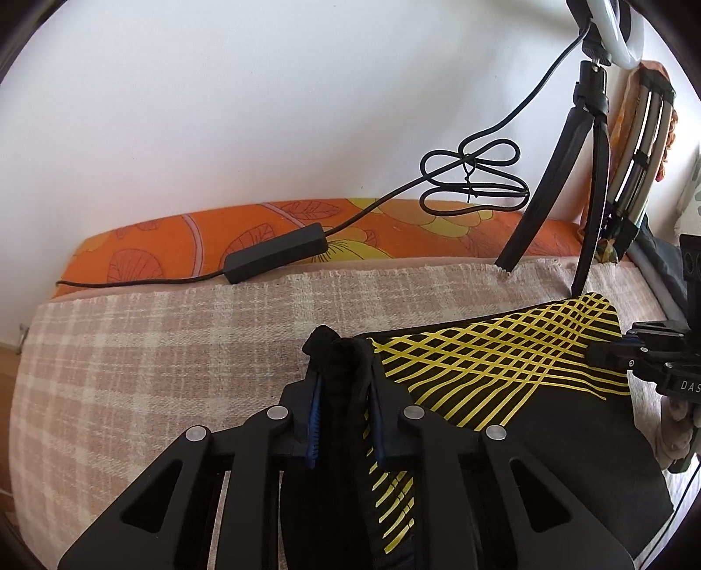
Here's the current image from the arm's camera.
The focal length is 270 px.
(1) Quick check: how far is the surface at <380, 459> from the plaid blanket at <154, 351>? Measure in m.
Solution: About 0.136 m
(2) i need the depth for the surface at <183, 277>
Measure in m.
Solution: About 0.171 m
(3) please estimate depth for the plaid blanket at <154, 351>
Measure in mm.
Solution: About 124 mm
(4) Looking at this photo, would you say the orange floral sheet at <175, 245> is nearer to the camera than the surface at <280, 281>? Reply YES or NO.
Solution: NO
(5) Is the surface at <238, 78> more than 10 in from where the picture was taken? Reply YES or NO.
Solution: NO
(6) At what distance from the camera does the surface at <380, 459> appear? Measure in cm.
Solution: About 6.3 cm
